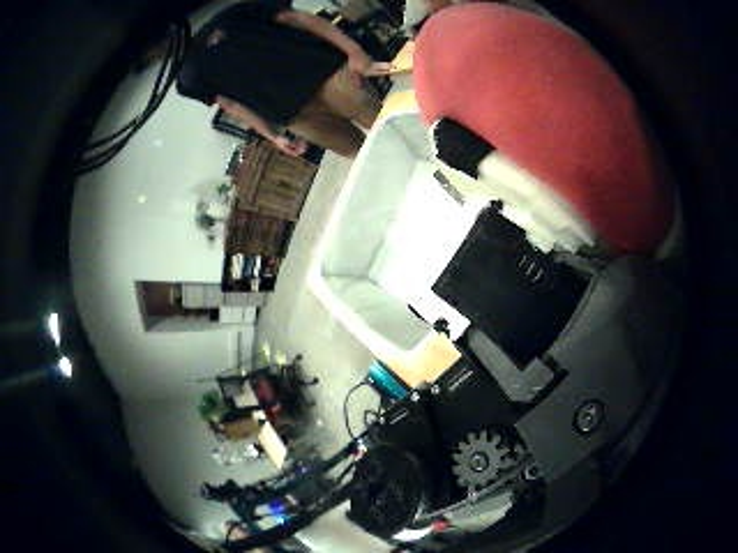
**Question:** What distance separates the surface at [227, 291] from the surface at [238, 372]?
**Answer:** about 7.2 ft

**Question:** Estimate how far from the lens the surface at [321, 155] is.
**Answer:** about 6.6 ft

**Question:** Distance from camera: which is greater, the surface at [354, 139] or the surface at [227, 291]?
**Answer:** the surface at [227, 291]

